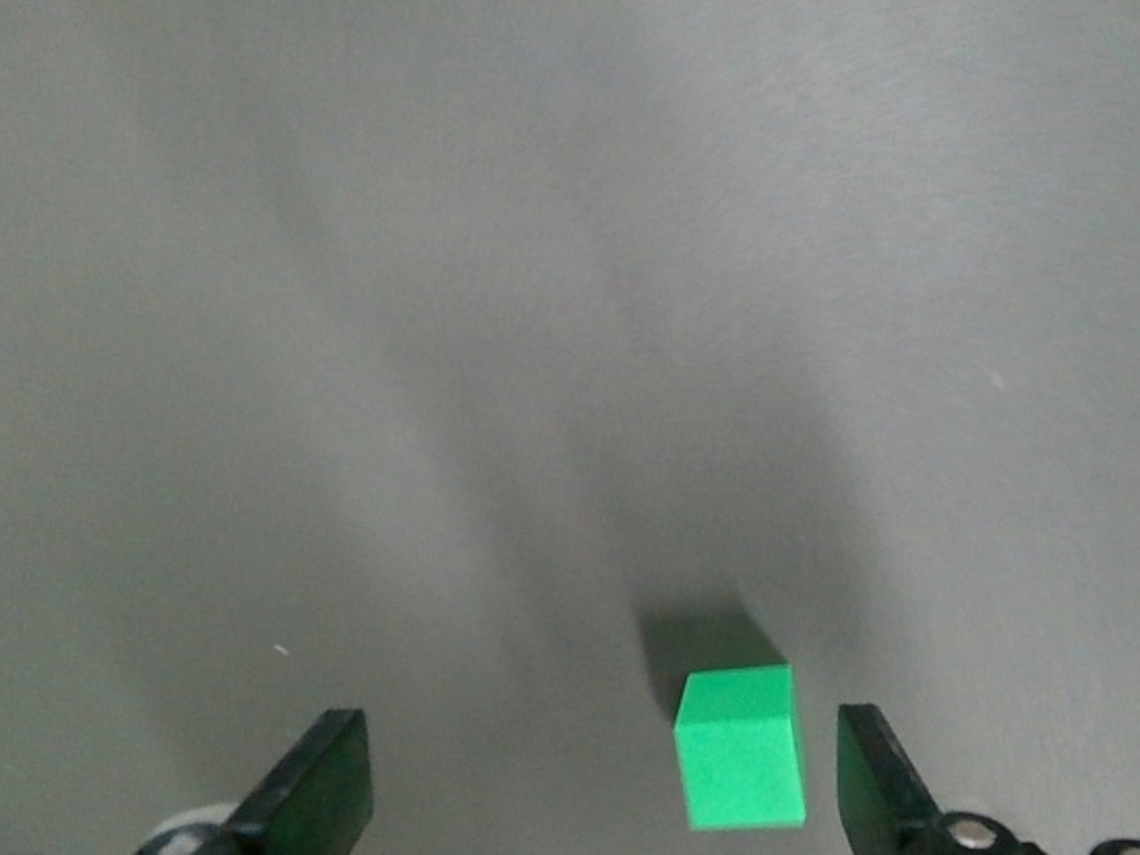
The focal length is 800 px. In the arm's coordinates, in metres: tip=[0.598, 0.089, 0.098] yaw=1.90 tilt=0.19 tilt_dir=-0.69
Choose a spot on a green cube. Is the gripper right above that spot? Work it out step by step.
Green cube: at (739, 735)
Spot straight below the gripper: (673, 589)
Gap right in the image ≈ 0.023 m
Gap up in the image ≈ -0.031 m
Image right, in the arm's axes = (cos(yaw), sin(yaw)) = (cos(1.90), sin(1.90)) = (-0.323, 0.946)
Image up, in the arm's axes = (-sin(yaw), cos(yaw)) = (-0.946, -0.323)
Move = gap right × image right + gap up × image up = 0.023 × (-0.323, 0.946) + (-0.031) × (-0.946, -0.323) = (0.022, 0.032) m
New position = tip + move = (0.598, 0.089) + (0.022, 0.032) = (0.620, 0.121) m
Distance to move = √(0.022² + 0.032²) = 0.039 m
Lined up (within 0.02 m)? 0.039 ≥ 0.02, so no
